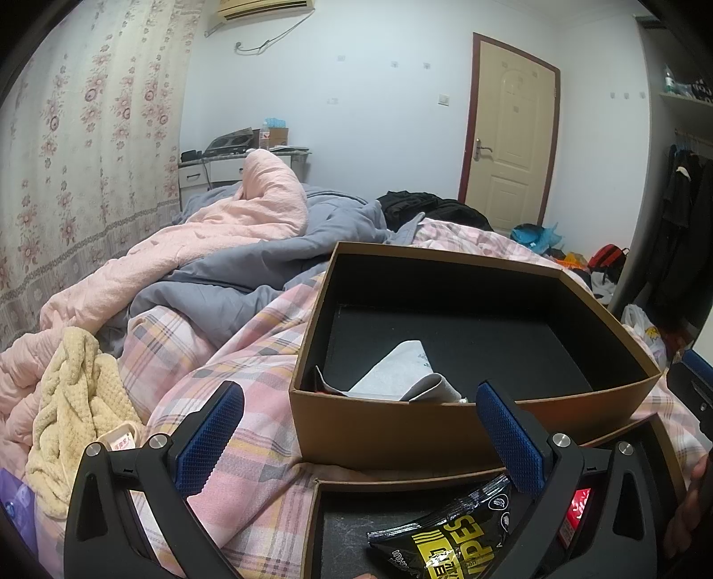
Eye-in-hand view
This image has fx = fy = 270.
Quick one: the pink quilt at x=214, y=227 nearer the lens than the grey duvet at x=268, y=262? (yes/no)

No

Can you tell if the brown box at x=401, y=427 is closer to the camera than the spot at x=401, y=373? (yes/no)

Yes

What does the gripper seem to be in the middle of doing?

It seems to be moving items into or out of the open boxes on the bed.

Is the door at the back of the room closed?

Yes, the cream-coloured door is shut.

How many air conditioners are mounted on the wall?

There is one air conditioner, partly visible at the top of the wall.

